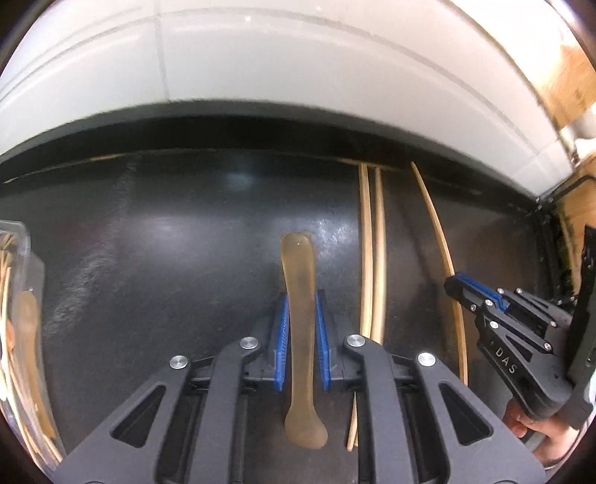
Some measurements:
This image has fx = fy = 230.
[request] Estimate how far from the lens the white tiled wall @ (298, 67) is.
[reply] About 11.0 cm.
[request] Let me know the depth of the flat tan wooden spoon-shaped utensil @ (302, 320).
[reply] About 11.8 cm.
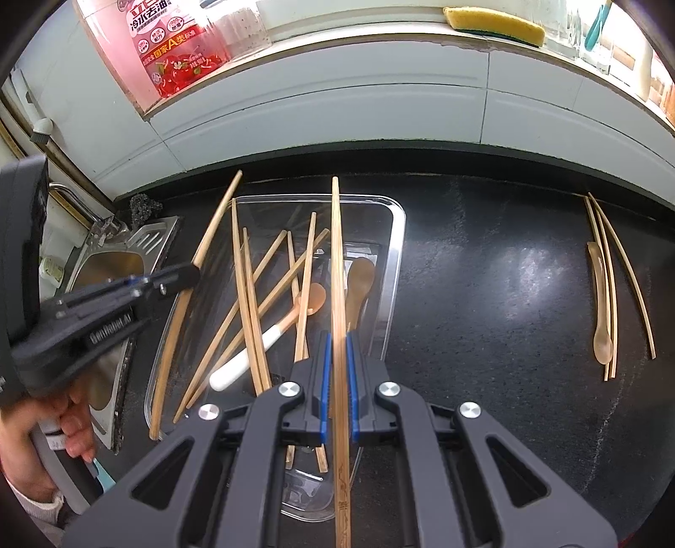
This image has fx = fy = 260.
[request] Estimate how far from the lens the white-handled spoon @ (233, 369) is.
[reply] About 21.4 cm.
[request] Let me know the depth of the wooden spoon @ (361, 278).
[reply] About 23.5 cm.
